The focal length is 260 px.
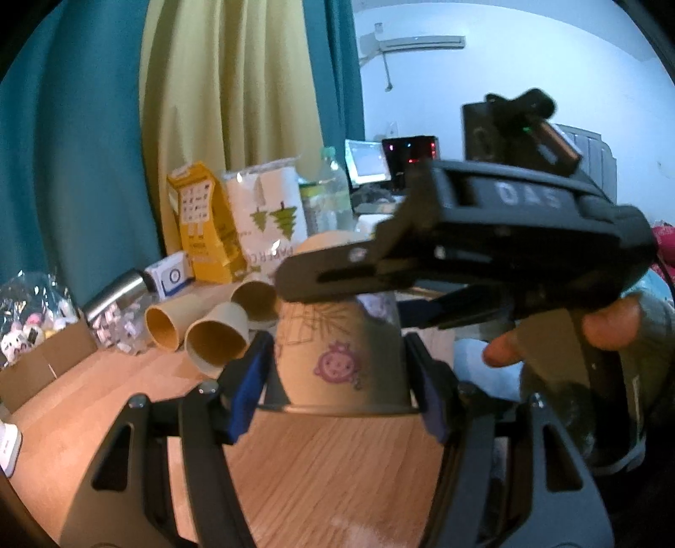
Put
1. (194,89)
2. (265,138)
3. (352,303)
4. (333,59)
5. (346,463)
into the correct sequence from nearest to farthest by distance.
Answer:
(352,303) → (346,463) → (194,89) → (265,138) → (333,59)

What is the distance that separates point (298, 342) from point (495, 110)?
0.139 m

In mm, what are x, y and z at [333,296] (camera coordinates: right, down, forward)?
(-1, 8, 93)

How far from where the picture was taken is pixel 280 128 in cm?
79.9

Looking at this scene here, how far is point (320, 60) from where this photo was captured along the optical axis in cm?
96.8

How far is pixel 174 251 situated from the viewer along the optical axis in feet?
1.714

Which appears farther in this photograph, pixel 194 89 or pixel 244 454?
pixel 194 89

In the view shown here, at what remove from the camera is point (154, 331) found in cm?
30.3

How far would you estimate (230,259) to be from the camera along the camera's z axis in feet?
1.672

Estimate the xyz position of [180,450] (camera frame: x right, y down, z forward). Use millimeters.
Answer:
(-135, 153, 155)

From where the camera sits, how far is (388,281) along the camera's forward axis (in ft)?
0.268

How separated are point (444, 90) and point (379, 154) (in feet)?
3.109

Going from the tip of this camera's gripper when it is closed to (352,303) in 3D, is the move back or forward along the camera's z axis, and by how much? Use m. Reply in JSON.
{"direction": "back", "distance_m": 0.035}

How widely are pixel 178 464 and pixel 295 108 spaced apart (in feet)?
3.280

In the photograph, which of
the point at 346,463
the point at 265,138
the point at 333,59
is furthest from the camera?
the point at 333,59

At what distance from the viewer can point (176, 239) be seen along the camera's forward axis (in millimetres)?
520

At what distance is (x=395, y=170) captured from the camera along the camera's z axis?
1954 mm

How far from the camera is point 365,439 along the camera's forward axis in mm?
170

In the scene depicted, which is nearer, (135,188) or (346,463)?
(346,463)

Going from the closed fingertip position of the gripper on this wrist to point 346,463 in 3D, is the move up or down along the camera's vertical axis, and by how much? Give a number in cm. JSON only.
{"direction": "down", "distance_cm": 10.2}

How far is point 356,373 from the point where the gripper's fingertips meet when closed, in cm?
5.0

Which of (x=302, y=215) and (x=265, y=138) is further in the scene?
(x=265, y=138)

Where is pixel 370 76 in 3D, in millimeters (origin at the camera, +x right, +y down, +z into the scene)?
(320, -1831, 1852)

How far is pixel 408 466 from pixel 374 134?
234.7cm

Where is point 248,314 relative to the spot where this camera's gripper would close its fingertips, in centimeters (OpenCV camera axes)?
(-12.4, 2.2, 22.2)

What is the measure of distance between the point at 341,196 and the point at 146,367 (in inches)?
17.53

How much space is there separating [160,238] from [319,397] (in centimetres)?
59.8
